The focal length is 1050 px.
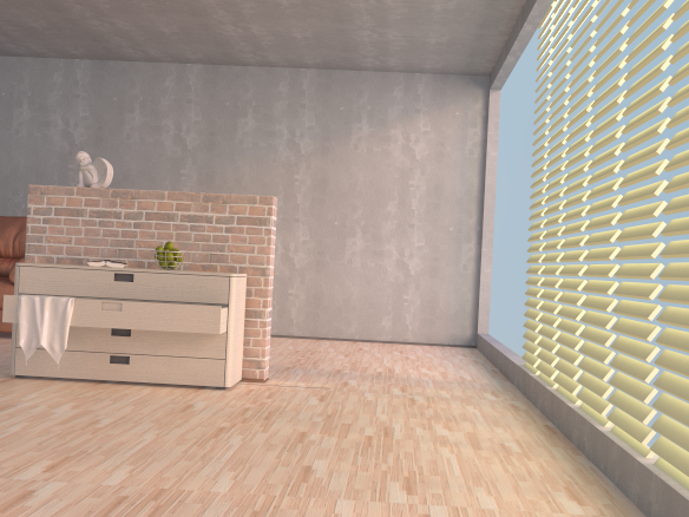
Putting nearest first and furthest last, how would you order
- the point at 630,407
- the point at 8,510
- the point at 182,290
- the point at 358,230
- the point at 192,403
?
1. the point at 8,510
2. the point at 630,407
3. the point at 192,403
4. the point at 182,290
5. the point at 358,230

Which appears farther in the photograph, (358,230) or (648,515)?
(358,230)

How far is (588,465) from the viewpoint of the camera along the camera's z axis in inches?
150

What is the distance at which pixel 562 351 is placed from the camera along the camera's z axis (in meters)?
4.93

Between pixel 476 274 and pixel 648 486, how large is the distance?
21.3ft

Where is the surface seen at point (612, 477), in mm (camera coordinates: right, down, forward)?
(902, 736, 3517)

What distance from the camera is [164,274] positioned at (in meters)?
5.48

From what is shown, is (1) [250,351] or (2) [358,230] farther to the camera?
(2) [358,230]

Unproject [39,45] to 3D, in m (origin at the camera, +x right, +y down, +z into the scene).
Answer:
(-2.66, -1.86, 9.13)

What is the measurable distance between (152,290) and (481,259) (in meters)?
4.51

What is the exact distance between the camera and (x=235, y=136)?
9.62 m

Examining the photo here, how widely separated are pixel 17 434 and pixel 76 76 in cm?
642

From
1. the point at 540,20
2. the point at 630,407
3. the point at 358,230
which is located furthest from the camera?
the point at 358,230

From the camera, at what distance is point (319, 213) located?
31.4 ft

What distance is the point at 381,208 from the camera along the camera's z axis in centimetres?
955

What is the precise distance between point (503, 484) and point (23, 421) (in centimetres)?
194

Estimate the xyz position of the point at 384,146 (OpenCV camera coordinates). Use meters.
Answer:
(0.36, -1.02, 9.55)

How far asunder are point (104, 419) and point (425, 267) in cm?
552

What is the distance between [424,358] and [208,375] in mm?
2962

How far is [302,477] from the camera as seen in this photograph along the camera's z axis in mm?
3347

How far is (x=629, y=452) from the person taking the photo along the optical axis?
131 inches

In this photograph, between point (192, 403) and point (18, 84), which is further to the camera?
point (18, 84)

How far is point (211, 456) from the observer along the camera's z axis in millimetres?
3630
